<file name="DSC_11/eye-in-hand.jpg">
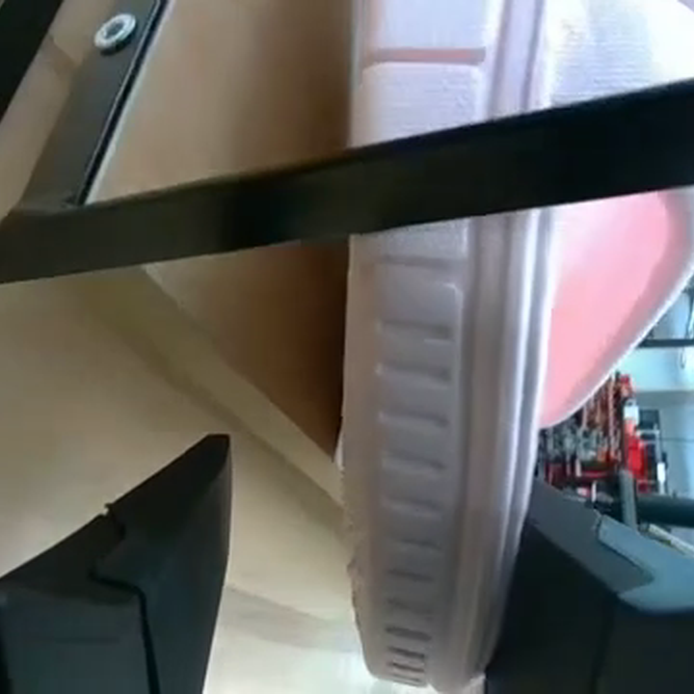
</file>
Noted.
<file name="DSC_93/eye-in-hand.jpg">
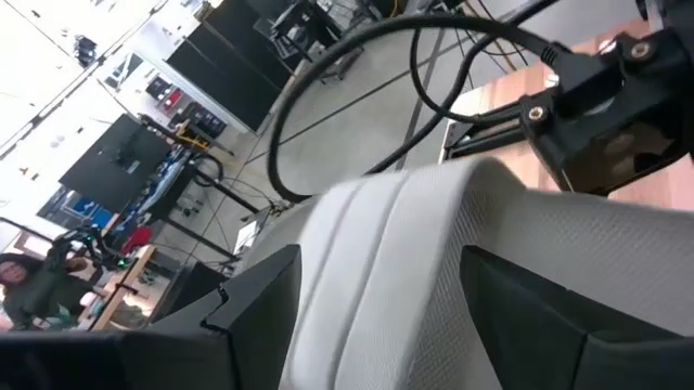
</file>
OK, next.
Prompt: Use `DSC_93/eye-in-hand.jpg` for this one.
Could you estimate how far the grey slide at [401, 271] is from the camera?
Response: The grey slide at [401, 271] sits about 11.1 cm away.

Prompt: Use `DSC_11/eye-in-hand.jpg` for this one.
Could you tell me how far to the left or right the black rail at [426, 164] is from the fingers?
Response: Best guess: 0.4 cm to the right.

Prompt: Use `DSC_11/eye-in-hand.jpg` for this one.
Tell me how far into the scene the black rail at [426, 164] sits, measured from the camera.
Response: It's roughly 5.8 cm from the lens.

